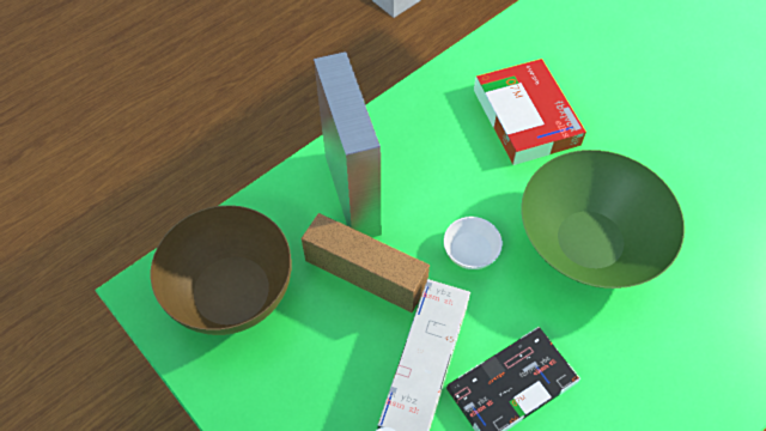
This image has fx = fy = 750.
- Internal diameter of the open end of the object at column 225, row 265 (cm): 14.4
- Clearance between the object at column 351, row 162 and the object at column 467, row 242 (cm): 7.3
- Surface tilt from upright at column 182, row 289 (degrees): 40
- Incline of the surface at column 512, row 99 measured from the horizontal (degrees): 0
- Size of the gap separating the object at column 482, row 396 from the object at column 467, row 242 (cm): 8.7
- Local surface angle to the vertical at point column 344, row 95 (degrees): 90
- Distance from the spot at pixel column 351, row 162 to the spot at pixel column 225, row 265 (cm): 21.9
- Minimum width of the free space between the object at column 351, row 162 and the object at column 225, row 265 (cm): 7.4
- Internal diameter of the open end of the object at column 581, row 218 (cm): 17.4
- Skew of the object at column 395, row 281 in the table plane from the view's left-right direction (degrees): 28
